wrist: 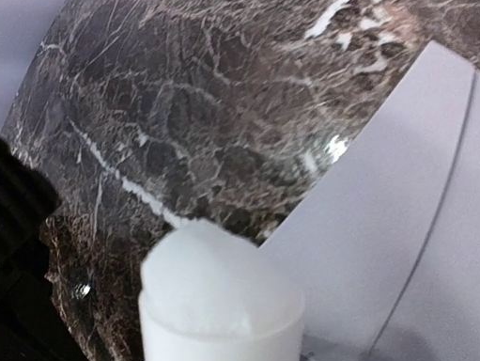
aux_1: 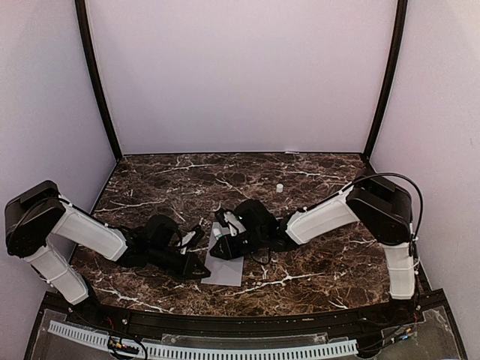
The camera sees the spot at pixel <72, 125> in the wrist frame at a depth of 221mm.
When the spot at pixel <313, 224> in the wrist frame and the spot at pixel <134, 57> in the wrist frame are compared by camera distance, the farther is the spot at pixel <134, 57> in the wrist frame.
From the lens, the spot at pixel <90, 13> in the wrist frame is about 269mm away.
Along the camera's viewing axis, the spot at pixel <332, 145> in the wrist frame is 102mm out.
